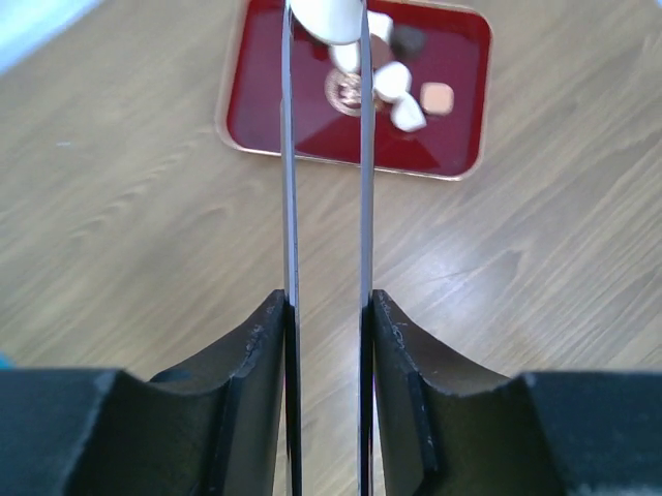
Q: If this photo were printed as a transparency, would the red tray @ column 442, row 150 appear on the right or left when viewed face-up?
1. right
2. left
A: 1. right
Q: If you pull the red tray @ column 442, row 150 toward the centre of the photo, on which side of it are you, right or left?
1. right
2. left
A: 2. left
